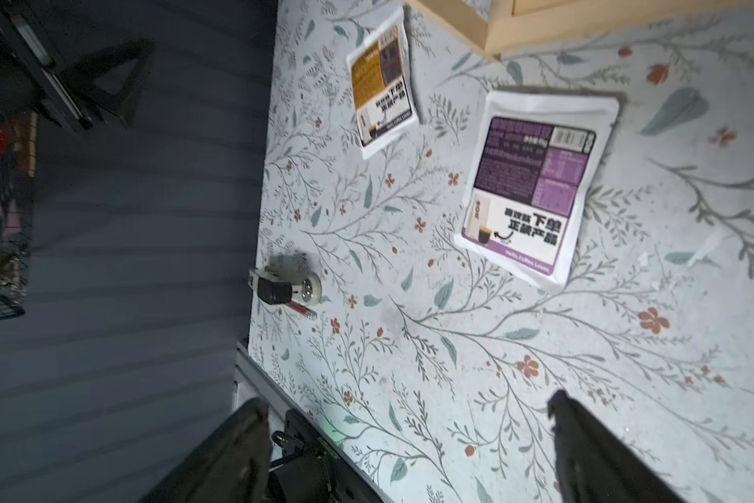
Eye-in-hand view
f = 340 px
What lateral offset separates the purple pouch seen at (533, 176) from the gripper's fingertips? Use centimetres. Right 8.3 cm
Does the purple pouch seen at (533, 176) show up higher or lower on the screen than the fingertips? Higher
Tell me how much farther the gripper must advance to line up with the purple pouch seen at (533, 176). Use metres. 0.170 m
